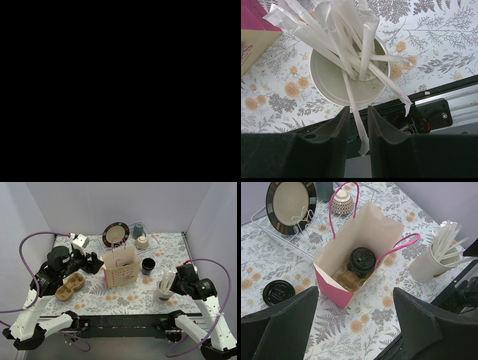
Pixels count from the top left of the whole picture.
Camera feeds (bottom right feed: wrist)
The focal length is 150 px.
spatial distance pixel x=452, y=312 to the round black lid at x=277, y=292 = 649 mm
pixel x=357, y=268 compared to pixel x=269, y=321, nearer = Pixel x=269, y=321
pixel x=289, y=316 distance to camera = 88 mm
camera range to the round black lid at x=277, y=292 = 468 mm
distance pixel x=357, y=268 to pixel x=477, y=263 = 608 mm
depth reading for pixel x=385, y=238 = 407 mm
pixel x=289, y=316–pixel x=379, y=346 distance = 467 mm
